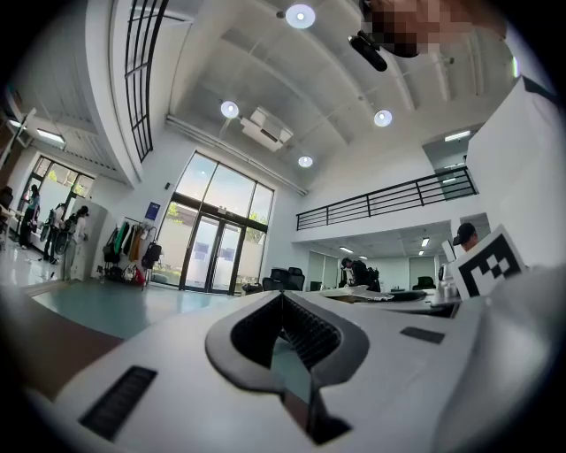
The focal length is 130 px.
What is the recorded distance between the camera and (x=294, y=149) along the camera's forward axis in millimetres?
5352

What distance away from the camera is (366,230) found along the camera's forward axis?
3.638 meters

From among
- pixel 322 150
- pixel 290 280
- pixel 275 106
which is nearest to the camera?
pixel 290 280

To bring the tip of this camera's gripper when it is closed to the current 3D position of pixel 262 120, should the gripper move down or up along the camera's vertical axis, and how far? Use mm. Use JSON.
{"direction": "up", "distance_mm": 3392}

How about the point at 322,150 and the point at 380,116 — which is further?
the point at 322,150

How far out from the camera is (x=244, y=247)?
189.33 inches

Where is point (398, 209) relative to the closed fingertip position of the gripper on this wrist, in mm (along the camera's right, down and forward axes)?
(3368, -506, 3008)

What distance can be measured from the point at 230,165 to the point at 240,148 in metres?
0.807

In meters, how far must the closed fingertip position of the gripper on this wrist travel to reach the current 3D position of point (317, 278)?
7.161

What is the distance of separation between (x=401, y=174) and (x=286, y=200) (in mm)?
4571

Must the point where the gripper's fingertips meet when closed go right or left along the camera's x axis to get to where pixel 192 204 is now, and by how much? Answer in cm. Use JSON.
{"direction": "left", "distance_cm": 285.7}

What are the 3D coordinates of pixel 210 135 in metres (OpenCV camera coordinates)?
(-2.381, -3.019, 3.717)

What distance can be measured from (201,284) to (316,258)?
17.369ft

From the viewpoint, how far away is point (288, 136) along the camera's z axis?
13.491ft

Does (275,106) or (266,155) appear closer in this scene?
(275,106)

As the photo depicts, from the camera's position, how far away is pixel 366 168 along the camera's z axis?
413.9 cm

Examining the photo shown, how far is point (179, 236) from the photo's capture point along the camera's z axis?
3.436m

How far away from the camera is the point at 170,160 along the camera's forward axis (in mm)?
3224

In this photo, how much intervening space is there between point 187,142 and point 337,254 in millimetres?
8950

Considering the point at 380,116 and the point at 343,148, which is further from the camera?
the point at 343,148

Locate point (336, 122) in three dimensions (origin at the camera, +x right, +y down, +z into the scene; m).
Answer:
(2.098, -3.904, 4.138)

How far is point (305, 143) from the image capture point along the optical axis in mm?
5089

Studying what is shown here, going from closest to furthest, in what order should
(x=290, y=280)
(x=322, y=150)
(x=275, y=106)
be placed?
(x=290, y=280) → (x=275, y=106) → (x=322, y=150)

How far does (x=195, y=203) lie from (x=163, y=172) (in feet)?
4.647

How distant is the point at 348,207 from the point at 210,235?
188.47 inches

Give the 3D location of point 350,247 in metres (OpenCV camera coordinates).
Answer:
(3.204, 1.039, 5.730)

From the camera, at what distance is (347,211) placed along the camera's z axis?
4.404m
